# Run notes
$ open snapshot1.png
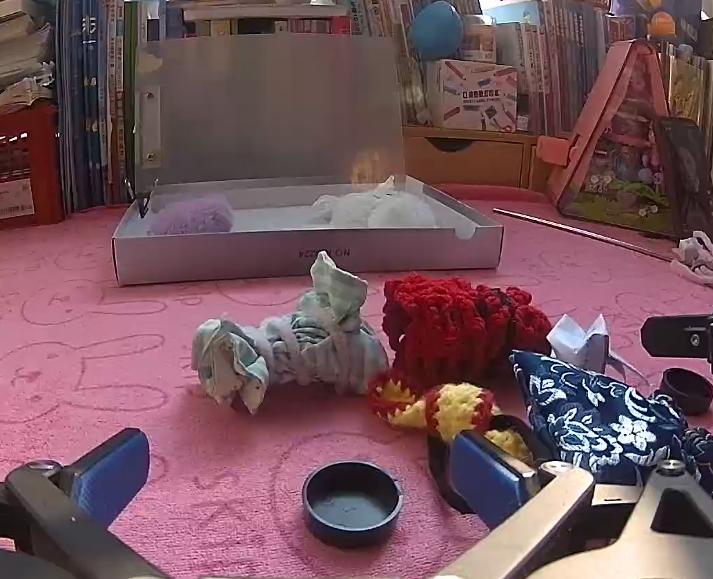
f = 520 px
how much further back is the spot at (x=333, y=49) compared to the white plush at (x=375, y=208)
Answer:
~15 centimetres
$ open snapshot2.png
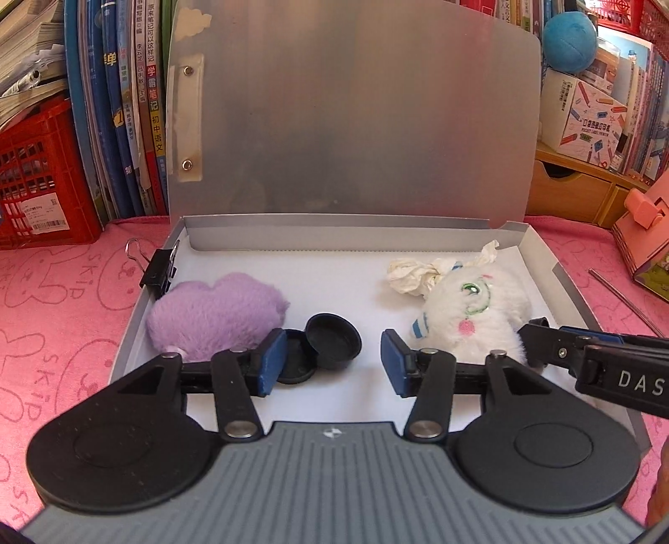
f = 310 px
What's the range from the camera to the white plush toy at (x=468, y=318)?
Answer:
~16 centimetres
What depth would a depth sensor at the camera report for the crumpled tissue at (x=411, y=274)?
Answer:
~20 centimetres
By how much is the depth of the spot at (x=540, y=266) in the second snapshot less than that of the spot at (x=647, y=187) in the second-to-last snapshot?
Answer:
36 centimetres
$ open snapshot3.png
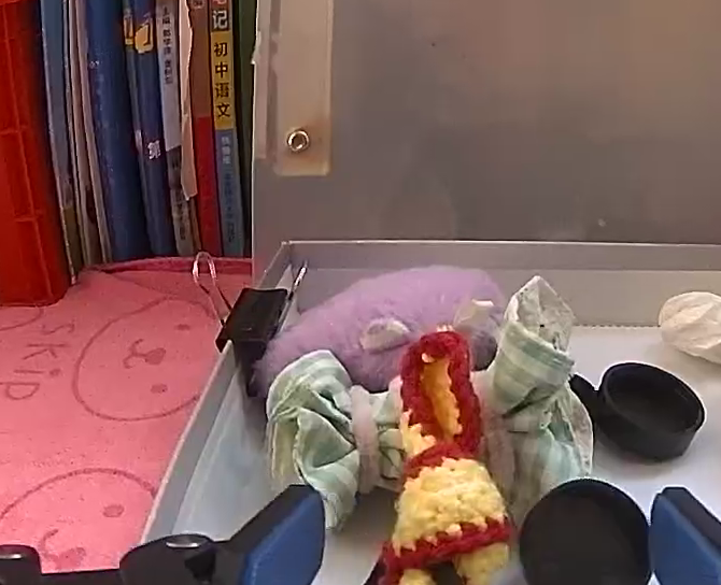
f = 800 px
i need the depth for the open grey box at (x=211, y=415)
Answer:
~21 centimetres
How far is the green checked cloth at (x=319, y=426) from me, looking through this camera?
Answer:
~19 centimetres
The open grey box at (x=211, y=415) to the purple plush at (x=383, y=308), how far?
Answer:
~5 centimetres
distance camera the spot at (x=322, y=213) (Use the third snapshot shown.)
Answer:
~30 centimetres
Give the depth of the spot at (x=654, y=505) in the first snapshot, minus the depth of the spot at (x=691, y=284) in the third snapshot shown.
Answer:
-20 centimetres
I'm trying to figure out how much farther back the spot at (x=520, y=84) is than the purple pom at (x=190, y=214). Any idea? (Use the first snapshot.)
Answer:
~28 centimetres
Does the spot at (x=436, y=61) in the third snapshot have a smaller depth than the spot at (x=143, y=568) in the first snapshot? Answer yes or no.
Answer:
no
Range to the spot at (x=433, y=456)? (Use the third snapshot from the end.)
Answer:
~19 centimetres
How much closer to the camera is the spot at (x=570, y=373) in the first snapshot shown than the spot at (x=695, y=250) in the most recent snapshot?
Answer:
9 centimetres
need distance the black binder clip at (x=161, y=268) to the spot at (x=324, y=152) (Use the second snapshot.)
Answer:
~14 centimetres
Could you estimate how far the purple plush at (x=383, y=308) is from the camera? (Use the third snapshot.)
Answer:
~22 centimetres
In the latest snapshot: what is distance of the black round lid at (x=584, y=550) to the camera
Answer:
~17 centimetres
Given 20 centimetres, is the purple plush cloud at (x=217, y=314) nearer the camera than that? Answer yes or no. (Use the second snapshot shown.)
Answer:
yes
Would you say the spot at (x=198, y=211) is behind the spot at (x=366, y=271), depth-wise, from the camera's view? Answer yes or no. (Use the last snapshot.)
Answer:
yes
